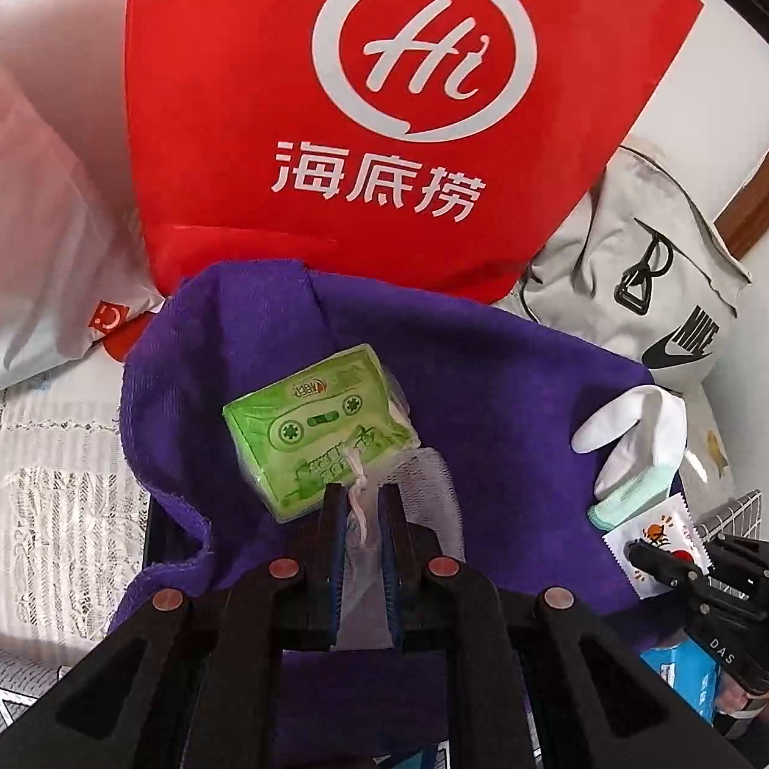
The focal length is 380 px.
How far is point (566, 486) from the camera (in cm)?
20.4
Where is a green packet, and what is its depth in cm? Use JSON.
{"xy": [293, 428], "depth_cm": 14.6}
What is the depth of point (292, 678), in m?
0.114
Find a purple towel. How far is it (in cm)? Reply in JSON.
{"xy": [500, 390], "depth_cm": 22.0}
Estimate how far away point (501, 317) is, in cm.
21.1
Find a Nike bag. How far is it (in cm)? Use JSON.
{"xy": [635, 274], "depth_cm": 20.6}
